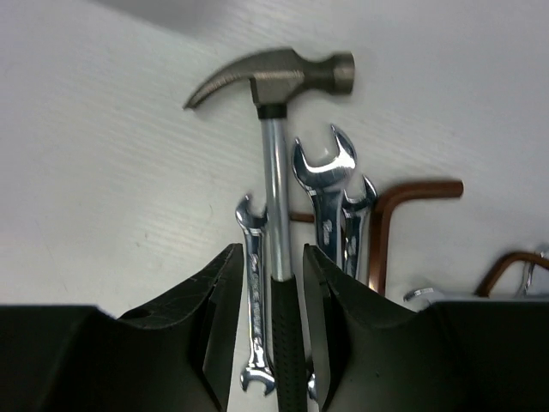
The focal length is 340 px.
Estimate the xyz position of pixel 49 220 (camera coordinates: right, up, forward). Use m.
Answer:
(-0.128, -0.009, 0.194)

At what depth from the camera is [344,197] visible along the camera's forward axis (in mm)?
180

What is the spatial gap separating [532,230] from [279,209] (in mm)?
141

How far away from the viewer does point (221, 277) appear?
101 millimetres

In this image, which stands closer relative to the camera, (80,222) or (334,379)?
(334,379)

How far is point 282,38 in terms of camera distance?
163mm

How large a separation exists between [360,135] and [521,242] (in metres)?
0.110

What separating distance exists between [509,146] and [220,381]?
0.177m

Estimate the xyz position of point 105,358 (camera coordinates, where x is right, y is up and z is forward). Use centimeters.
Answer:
(-1.9, -1.7, 3.8)

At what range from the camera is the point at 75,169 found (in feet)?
0.606

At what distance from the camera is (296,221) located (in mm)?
188

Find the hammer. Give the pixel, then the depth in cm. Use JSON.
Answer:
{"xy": [273, 81], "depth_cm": 15.3}

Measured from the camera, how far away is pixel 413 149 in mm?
175

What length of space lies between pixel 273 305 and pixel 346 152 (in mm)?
95

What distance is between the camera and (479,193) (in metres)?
0.180

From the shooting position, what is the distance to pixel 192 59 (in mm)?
167

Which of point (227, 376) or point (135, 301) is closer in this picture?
point (227, 376)

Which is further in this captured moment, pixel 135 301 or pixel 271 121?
pixel 135 301
